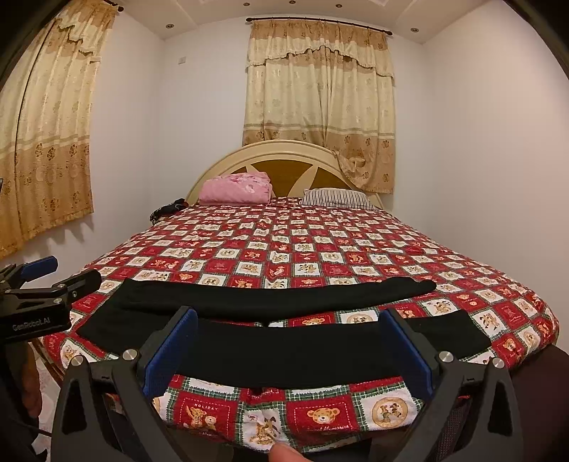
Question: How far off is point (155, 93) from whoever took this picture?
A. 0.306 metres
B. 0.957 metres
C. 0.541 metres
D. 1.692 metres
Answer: D.

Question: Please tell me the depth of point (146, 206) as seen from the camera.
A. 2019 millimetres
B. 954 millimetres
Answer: A.

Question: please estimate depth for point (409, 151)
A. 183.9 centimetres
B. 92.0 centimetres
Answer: A.

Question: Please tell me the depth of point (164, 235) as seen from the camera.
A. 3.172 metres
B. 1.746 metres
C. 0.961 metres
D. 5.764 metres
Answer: C.

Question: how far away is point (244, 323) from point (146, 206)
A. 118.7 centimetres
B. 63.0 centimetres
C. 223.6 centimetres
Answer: C.

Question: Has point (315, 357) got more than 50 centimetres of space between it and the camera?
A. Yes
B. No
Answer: B.

